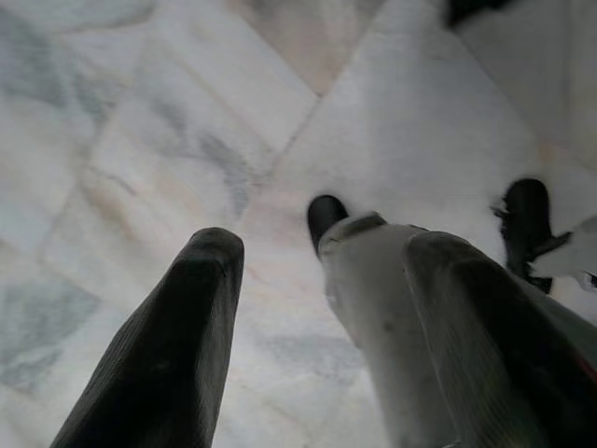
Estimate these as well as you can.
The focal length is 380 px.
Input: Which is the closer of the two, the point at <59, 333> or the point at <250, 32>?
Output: point at <250, 32>
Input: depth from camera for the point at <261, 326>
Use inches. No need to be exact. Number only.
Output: 26
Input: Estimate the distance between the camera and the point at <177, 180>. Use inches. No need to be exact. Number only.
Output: 25
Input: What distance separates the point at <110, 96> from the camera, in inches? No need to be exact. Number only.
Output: 25
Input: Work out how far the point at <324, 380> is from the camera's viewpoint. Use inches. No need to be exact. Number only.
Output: 27
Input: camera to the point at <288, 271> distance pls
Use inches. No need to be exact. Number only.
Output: 25
